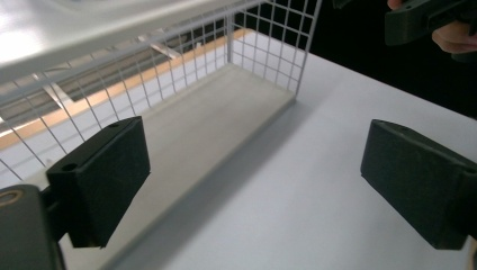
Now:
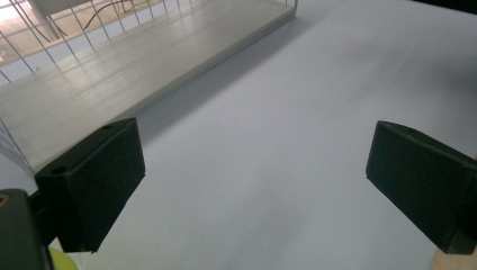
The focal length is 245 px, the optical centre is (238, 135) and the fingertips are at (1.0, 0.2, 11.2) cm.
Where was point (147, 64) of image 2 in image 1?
[164, 159]
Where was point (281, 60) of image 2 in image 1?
[288, 155]
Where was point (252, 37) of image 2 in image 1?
[260, 129]
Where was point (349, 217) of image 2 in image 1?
out of view
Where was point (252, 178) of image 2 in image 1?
out of view
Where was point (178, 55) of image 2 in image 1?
[194, 151]
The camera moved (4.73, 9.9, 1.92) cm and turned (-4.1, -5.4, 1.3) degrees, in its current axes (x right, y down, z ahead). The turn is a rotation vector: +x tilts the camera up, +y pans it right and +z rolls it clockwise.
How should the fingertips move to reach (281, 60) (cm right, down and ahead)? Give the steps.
Match in image 1: (288, 155)
Lens distortion: small
Corrected for the turn = (288, 155) rotated by (4.1, 5.4, -1.3) degrees = (313, 136)
Shift in y = 136 - 60 = 76 px
Pixels from centre = 136 - 135 = 1 px
Depth = (focal length * move down - pixels from centre * move ahead) / shift = (245 * 9.9 - 1 * 1.92) / 76 = (2425.5 - 1.92) / 76 = 2423.58 / 76 = 31.9 cm
Right of the camera = (x - centre x) * depth / focal length = (281 - 238) * 31.9 / 245 = 5.6 cm
Down from the camera = (y - centre y) * depth / focal length = (60 - 135) * 31.9 / 245 = -9.8 cm
From the fingertips = (right, down, depth) - fingertips = (5.6, -9.8, 31.9) - (1.0, 0.2, 11.2) = (4.6, -10.0, 20.7) cm
Between the fingers? no
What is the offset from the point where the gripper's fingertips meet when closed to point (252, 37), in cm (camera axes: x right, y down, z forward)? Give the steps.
Match in image 1: (260, 129)
Lens distortion: small
Corrected for the turn = (260, 129) rotated by (4.1, 5.4, -1.3) degrees = (283, 110)
Shift in y = 110 - 37 = 73 px
Pixels from centre = 110 - 135 = -25 px
Depth = (focal length * move down - pixels from centre * move ahead) / shift = (245 * 9.9 - (-25) * 1.92) / 73 = (2425.5 - (-48)) / 73 = 2473.5 / 73 = 33.9 cm
Right of the camera = (x - centre x) * depth / focal length = (252 - 238) * 33.9 / 245 = 1.9 cm
Down from the camera = (y - centre y) * depth / focal length = (37 - 135) * 33.9 / 245 = -13.6 cm
From the fingertips = (right, down, depth) - fingertips = (1.9, -13.6, 33.9) - (1.0, 0.2, 11.2) = (0.9, -13.8, 22.7) cm
Between the fingers? no
